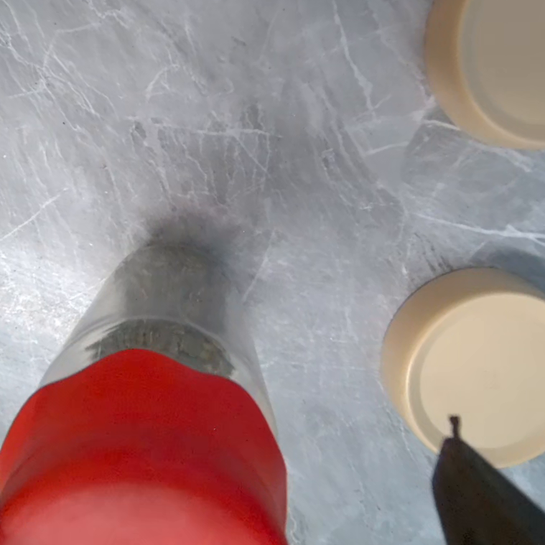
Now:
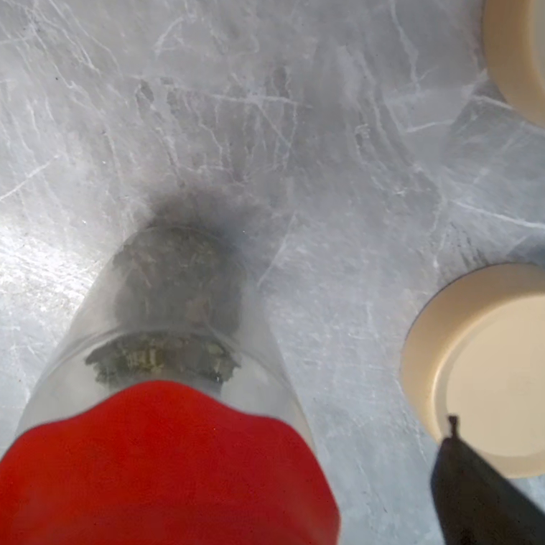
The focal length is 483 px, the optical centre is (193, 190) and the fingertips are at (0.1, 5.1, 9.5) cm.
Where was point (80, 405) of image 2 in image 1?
[69, 374]
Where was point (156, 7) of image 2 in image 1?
[145, 60]
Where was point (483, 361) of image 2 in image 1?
[451, 358]
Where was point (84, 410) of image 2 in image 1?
[71, 376]
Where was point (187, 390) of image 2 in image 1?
[163, 361]
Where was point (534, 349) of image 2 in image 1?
[498, 345]
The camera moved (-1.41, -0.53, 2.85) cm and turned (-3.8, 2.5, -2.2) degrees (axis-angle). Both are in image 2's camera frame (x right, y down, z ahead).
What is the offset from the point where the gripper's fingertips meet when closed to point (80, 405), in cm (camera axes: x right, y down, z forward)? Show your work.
Match in image 1: (69, 374)
Lens distortion: small
Without the rotation = (69, 374) rotated by (3.8, -2.5, 2.2) degrees = (43, 335)
Parallax in y = 335 − 405 = -70 px
Pixels from centre = 335 − 190 = 145 px
Depth = (focal length × move down − pixels from centre × move ahead) ÷ parallax = (483 × (-0.53) − 145 × 2.85) ÷ (-70) = (-255.99 − 413.25) ÷ (-70) = -669.24 ÷ (-70) = 9.6 cm
Right of the camera ≈ -2.2 cm
Down from the camera ≈ 4.0 cm
From the fingertips = (right, down, depth) − fingertips = (-2.2, 4.0, 9.6) − (0.1, 5.1, 9.5) = (-2.3, -1.1, 0.1) cm
Is that point where the fingertips would close? maybe
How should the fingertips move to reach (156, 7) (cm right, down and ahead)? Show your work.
Match in image 1: (145, 60)
Lens distortion: small
Without the rotation = (145, 60) rotated by (3.8, -2.5, 2.2) degrees = (128, 22)
Parallax in x = 128 − 156 = -28 px
Pixels from centre = 128 − 193 = -65 px
Depth = (focal length × move right − pixels from centre × move ahead) ÷ parallax = (483 × (-1.41) − (-65) × 2.85) ÷ (-28) = (-681.03 − (-185.25)) ÷ (-28) = -495.78 ÷ (-28) = 17.7 cm
Right of the camera ≈ -1.3 cm
Down from the camera ≈ -6.2 cm
From the fingertips = (right, down, depth) − fingertips = (-1.3, -6.2, 17.7) − (0.1, 5.1, 9.5) = (-1.4, -11.3, 8.2) cm
Is that point where the fingertips would close? no
